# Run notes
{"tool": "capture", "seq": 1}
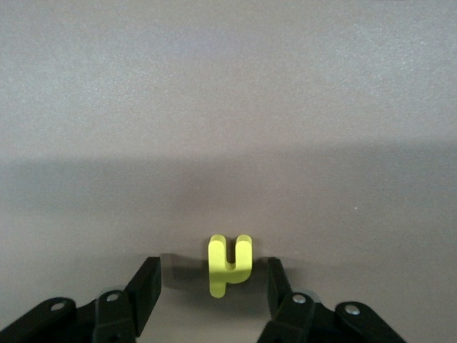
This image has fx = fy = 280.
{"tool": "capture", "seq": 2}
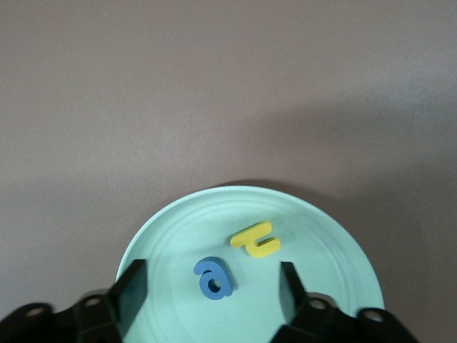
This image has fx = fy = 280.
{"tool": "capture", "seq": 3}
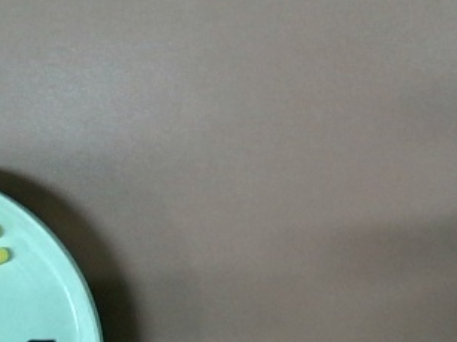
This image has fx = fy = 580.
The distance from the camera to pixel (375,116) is 291 mm.
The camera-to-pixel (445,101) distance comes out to 283 mm.
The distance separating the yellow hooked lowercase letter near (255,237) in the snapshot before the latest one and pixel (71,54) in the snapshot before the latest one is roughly 206 mm.
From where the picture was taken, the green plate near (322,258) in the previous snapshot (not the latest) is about 210 mm away.
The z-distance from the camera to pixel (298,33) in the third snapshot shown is 293 mm.
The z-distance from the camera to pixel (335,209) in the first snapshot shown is 144 mm.
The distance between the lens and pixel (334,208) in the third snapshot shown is 301 mm.
